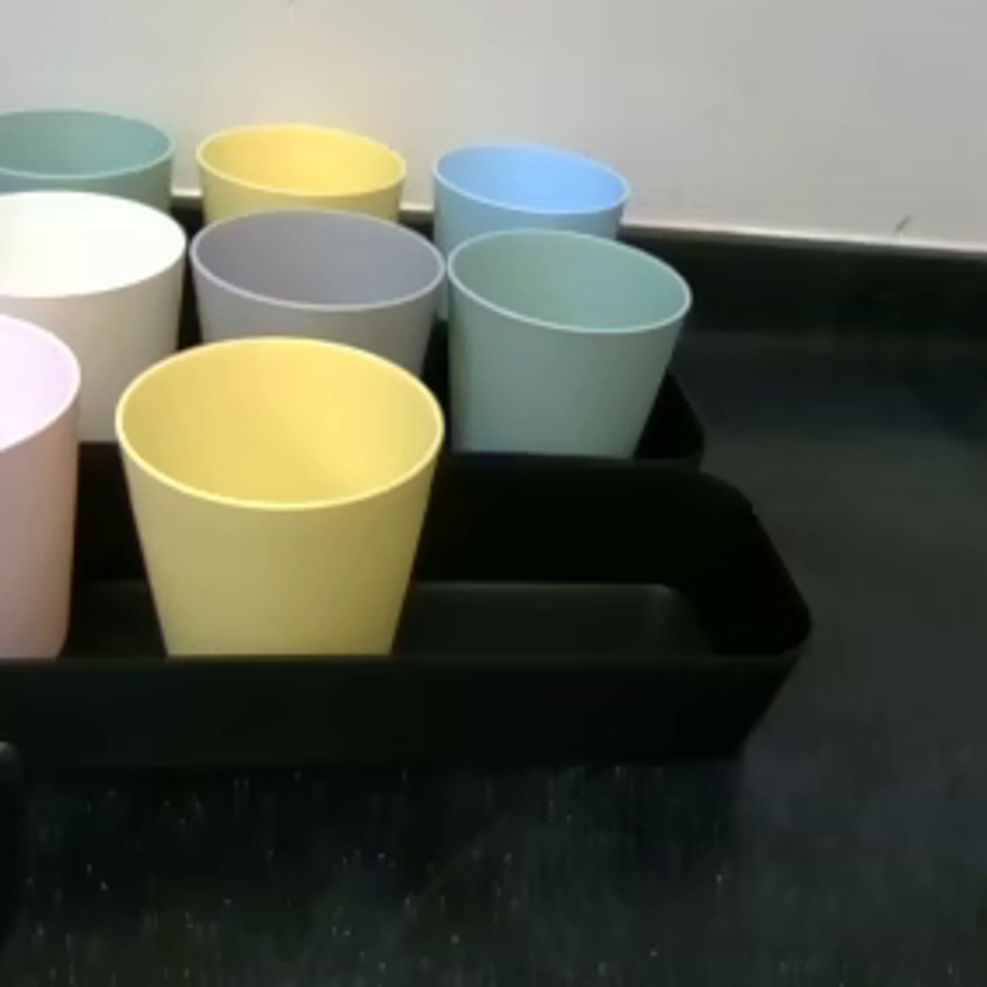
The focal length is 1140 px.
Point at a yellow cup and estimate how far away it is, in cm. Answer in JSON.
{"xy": [274, 425], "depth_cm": 29.8}
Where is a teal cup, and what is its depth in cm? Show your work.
Position in the image: (523, 365)
Endpoints: (449, 338), (673, 348)
Apparent size = √((673 − 449)² + (348 − 338)²) = 224 px
Physical size ≈ 6.7 cm
Distance = focal length × physical size ÷ apparent size = 1140 × 6.7 ÷ 224 = 34.1 cm
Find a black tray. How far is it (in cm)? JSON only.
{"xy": [540, 596], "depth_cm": 35.5}
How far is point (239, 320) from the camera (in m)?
0.320
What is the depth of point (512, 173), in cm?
46.4
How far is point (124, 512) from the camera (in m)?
0.325
